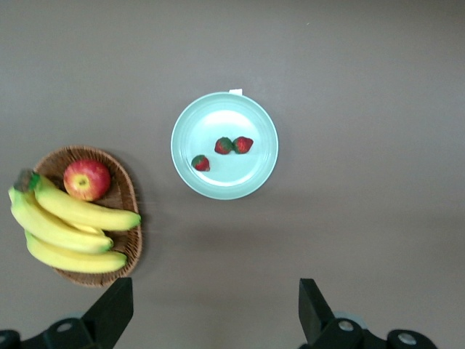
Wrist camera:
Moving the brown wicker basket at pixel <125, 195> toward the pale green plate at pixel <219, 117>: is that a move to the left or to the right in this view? right
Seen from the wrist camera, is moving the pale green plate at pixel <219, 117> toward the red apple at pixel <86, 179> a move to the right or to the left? left
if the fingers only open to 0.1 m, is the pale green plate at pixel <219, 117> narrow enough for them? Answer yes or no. no
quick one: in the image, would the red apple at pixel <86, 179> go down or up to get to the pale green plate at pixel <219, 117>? up
